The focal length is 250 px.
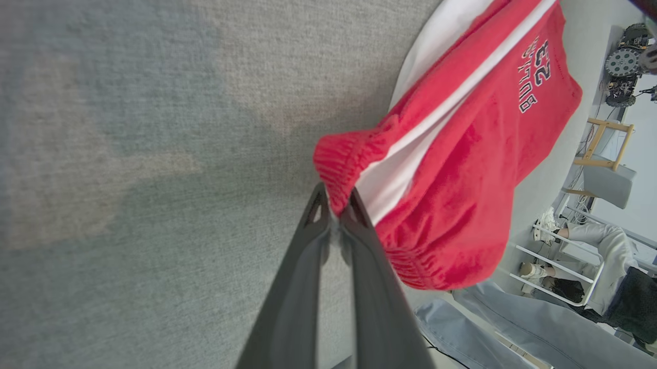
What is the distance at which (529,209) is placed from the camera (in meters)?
0.40

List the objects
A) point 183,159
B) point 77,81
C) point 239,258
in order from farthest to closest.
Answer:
1. point 239,258
2. point 183,159
3. point 77,81

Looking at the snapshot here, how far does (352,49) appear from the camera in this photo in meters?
0.12

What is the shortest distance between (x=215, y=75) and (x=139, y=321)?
0.366 feet

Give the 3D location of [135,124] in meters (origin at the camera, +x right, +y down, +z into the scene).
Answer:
(-0.066, -0.018, 0.085)

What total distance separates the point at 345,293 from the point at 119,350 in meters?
0.13

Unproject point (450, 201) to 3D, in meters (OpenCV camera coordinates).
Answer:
(0.082, 0.017, 0.166)

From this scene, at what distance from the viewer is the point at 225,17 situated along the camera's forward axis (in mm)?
90

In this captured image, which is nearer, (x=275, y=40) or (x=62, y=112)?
(x=62, y=112)

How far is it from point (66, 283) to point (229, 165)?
7.3 centimetres

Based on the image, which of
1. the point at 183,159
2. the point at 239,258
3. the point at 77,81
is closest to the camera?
the point at 77,81

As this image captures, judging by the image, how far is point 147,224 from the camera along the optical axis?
9.7cm

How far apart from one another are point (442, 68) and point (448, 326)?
1024 millimetres

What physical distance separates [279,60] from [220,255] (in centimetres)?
9.3

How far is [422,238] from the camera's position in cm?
16.1

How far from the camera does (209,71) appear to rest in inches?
3.64

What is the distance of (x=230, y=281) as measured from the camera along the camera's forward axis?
12.6cm

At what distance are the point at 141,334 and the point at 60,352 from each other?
29 mm

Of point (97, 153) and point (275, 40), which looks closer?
point (97, 153)

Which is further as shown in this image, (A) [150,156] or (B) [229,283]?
(B) [229,283]

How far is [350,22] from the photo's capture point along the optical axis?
0.12 meters

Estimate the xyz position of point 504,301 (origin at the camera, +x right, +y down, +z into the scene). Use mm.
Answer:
(718, 511, 989)

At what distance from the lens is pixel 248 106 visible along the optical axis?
0.341 ft
